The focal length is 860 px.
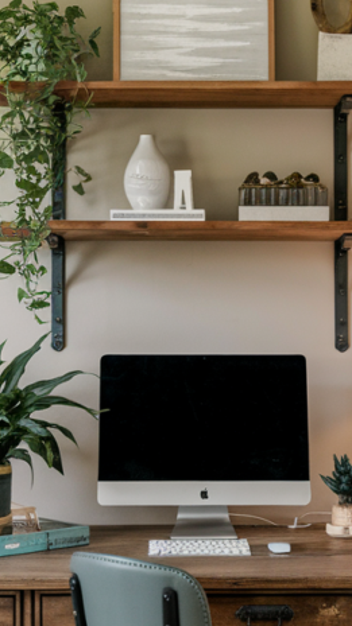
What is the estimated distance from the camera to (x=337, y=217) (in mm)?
2508

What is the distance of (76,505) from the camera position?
247cm

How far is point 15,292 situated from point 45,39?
69 centimetres

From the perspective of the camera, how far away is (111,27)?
2560 mm

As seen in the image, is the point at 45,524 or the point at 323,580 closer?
the point at 323,580

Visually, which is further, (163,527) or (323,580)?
(163,527)

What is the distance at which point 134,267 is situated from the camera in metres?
2.52

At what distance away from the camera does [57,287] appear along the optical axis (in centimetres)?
250

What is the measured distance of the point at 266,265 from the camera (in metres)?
2.51

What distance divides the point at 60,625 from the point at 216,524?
596 millimetres

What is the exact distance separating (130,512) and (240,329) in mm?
620

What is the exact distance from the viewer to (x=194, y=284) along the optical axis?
2.51m

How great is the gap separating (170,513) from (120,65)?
1289 millimetres

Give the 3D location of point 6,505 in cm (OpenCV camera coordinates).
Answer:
(-41, 47, 207)

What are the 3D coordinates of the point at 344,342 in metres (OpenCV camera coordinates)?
(0.48, 0.09, 2.47)

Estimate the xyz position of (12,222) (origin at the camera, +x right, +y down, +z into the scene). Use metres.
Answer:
(-0.45, -0.24, 2.41)

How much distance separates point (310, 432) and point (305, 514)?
24 cm

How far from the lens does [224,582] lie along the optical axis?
1.76m

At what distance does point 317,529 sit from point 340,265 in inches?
29.6

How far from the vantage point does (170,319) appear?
8.21 feet

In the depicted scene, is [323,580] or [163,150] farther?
[163,150]
